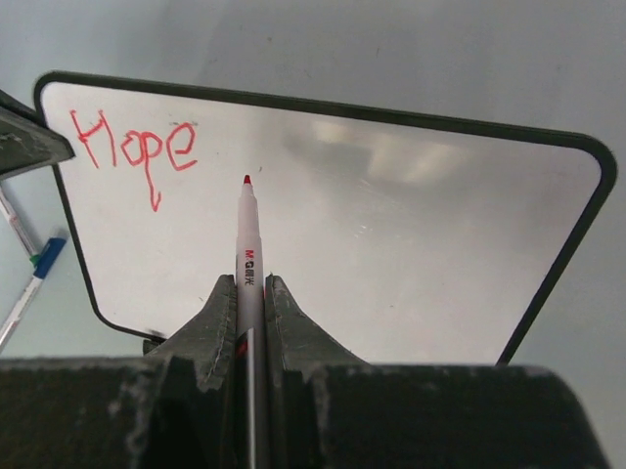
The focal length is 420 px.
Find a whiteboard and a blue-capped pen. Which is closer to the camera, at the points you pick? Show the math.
Whiteboard: at (426, 212), depth: about 21.7 cm
Blue-capped pen: at (55, 244), depth: about 40.1 cm
Compare the depths: 21.7 < 40.1
Closer: whiteboard
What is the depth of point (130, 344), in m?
0.372
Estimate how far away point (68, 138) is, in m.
0.259
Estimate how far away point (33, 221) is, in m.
0.417
